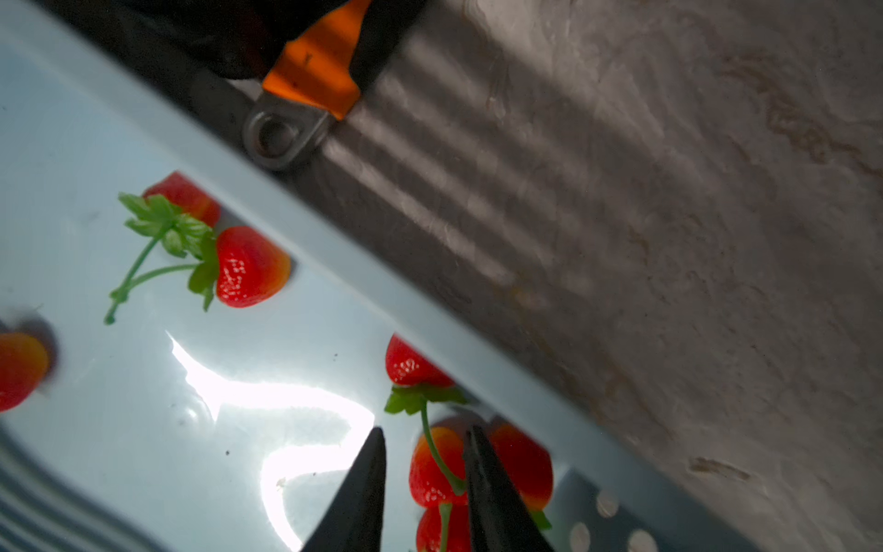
### Distance between end-effector fingertips and the strawberry at pixel (255, 265)?
The gap is 8.1 cm.

